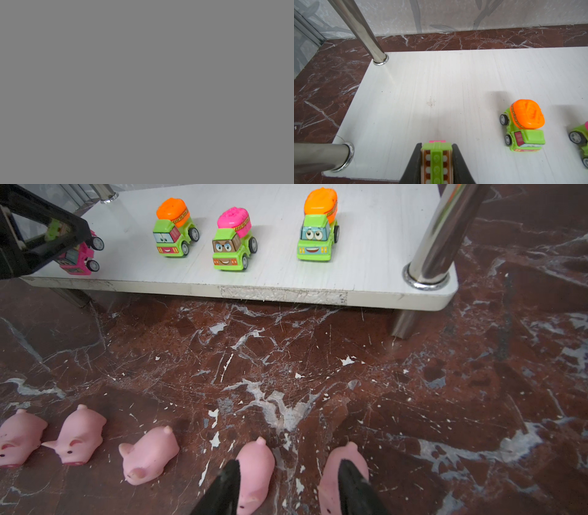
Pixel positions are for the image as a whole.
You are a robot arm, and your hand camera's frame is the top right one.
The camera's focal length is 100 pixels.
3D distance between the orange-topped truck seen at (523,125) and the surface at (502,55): 5.2 in
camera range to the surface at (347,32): 15.4 in
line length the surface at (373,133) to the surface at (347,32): 17.6 in
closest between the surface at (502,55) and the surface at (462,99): the surface at (462,99)
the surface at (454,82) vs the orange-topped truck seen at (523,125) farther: the surface at (454,82)
